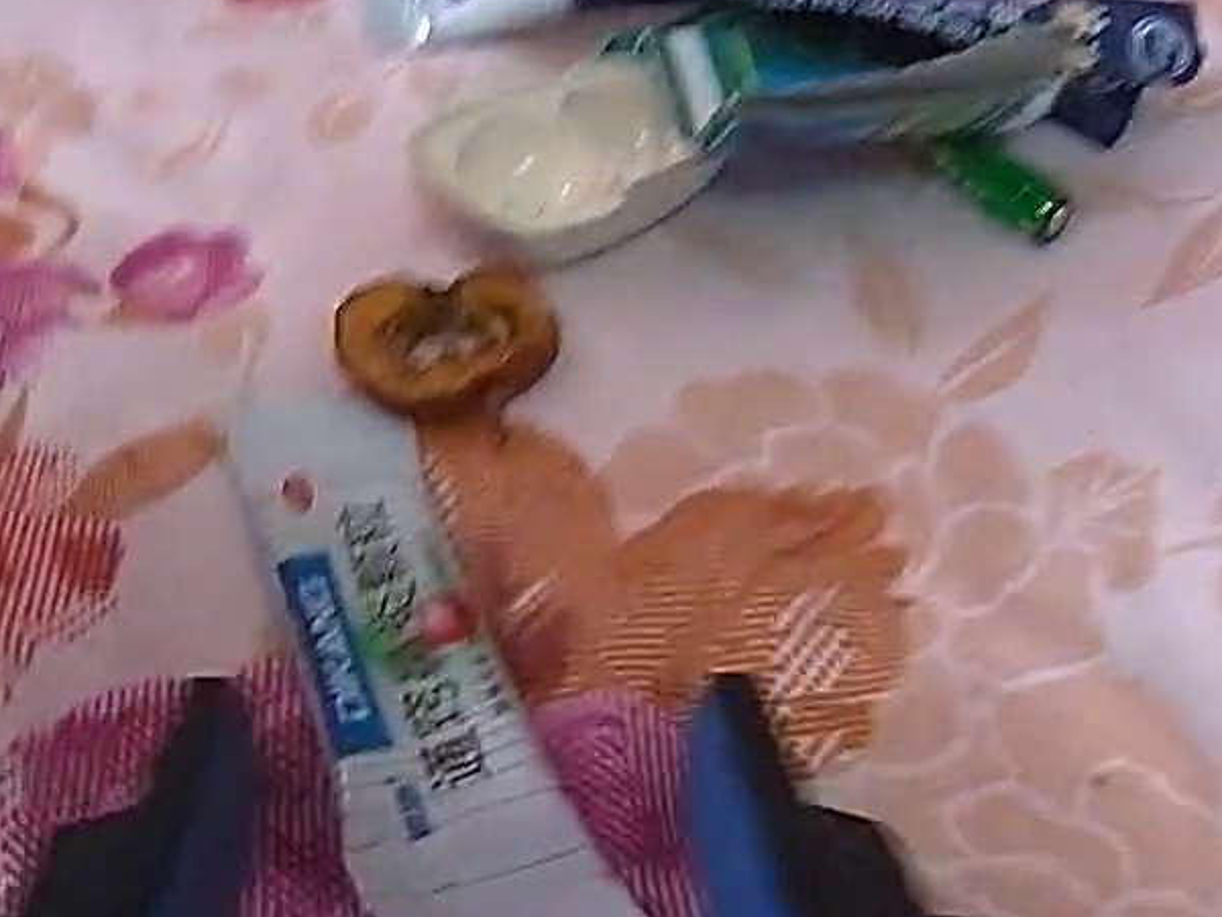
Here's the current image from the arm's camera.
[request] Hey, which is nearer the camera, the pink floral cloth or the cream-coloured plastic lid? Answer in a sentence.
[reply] It looks like the pink floral cloth is nearer.
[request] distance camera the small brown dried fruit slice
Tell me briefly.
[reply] About 16.4 cm.
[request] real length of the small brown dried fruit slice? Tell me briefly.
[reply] Around 2.9 cm long.
